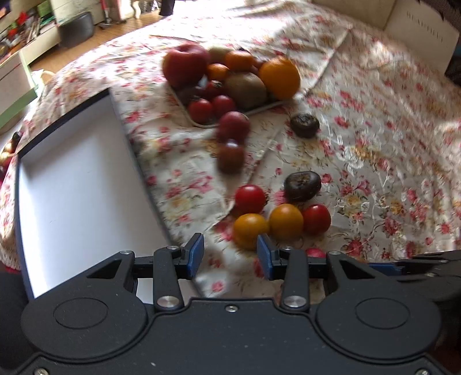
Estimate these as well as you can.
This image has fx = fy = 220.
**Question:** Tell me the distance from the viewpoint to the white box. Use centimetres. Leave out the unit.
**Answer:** 24.3

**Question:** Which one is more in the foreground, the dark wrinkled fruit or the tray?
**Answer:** dark wrinkled fruit

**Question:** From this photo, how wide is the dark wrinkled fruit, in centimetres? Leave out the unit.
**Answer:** 4.3

